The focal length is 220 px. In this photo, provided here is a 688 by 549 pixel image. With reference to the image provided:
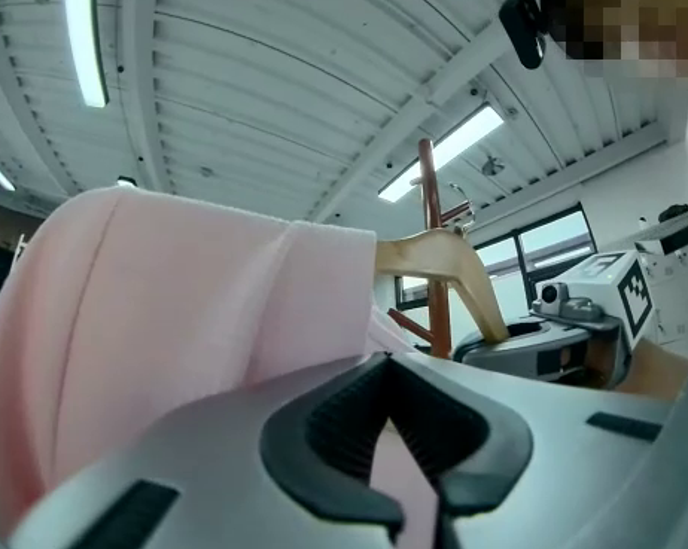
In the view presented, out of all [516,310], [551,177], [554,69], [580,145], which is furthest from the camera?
[516,310]

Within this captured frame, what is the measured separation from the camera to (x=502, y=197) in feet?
7.841

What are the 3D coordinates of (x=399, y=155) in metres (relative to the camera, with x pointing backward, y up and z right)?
(-1.927, 1.141, 0.506)

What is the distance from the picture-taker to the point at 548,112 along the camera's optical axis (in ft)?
3.624

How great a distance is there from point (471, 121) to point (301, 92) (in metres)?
1.222

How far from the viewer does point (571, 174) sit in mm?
1583

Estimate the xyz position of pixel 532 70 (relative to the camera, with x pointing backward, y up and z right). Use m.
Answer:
(-0.845, 1.419, 1.247)

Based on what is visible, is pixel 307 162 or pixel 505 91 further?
pixel 307 162

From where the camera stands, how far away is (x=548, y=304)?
6.38 inches

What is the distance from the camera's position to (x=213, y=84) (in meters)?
1.265

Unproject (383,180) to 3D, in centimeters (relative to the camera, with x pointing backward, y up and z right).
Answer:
(-233.0, 103.8, 41.5)

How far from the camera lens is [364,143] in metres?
1.825

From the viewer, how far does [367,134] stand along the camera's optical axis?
67.75 inches

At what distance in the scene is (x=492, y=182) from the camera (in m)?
2.144

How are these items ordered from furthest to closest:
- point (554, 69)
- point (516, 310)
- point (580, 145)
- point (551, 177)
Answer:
point (516, 310) → point (551, 177) → point (580, 145) → point (554, 69)

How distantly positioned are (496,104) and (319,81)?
1363 millimetres

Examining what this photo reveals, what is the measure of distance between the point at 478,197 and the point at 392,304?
2742 millimetres

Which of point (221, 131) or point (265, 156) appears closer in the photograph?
point (221, 131)

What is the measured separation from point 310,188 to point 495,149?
2046mm

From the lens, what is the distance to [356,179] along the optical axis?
6.679ft

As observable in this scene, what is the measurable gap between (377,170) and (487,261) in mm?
2152

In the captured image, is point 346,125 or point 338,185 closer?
point 346,125

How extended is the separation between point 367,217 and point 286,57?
7.515 feet
